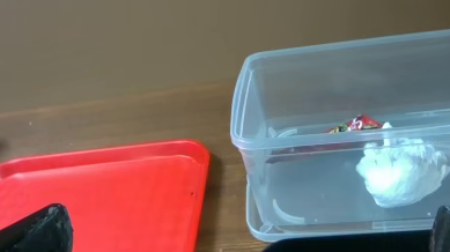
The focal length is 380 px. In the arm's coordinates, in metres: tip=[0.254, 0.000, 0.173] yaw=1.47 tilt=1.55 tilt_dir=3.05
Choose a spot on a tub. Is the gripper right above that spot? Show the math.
Tub: pixel (278, 98)
Where the gripper would land: below the image
Error right in the image: about 0.009 m
Error up in the image: about 0.341 m
Image right, in the arm's axes = (cos(yaw), sin(yaw)) = (cos(1.47), sin(1.47)) = (0.101, 0.995)
Image up, in the arm's axes = (-sin(yaw), cos(yaw)) = (-0.995, 0.101)
Move = error right * image right + error up * image up = 0.009 * (0.101, 0.995) + 0.341 * (-0.995, 0.101) = (-0.338, 0.043) m
New position = tip + move = (0.254, 0.000) + (-0.338, 0.043) = (-0.084, 0.043) m
Distance to move = sqrt((-0.338)^2 + 0.043^2) = 0.341 m
Lined up (within 0.02 m)? 0.341 >= 0.02, so no
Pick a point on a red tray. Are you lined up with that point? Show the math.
Red tray: pixel (122, 214)
Where the gripper would land: below the image
Error right in the image: about -0.162 m
Error up in the image: about 0.215 m
Image right, in the arm's axes = (cos(yaw), sin(yaw)) = (cos(1.47), sin(1.47)) = (0.101, 0.995)
Image up, in the arm's axes = (-sin(yaw), cos(yaw)) = (-0.995, 0.101)
Move = error right * image right + error up * image up = -0.162 * (0.101, 0.995) + 0.215 * (-0.995, 0.101) = (-0.230, -0.139) m
New position = tip + move = (0.254, 0.000) + (-0.230, -0.139) = (0.024, -0.139) m
Distance to move = sqrt((-0.230)^2 + (-0.139)^2) = 0.269 m
Lined up (within 0.02 m)? 0.269 >= 0.02, so no
